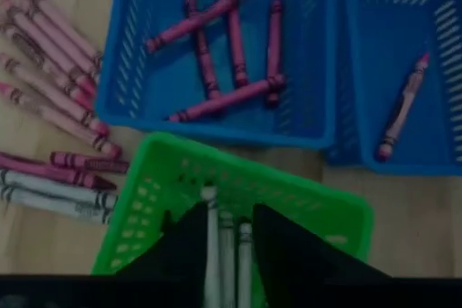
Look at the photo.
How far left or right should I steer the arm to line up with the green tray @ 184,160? 2.0 centimetres to the left
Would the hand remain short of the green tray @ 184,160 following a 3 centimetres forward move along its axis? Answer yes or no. yes
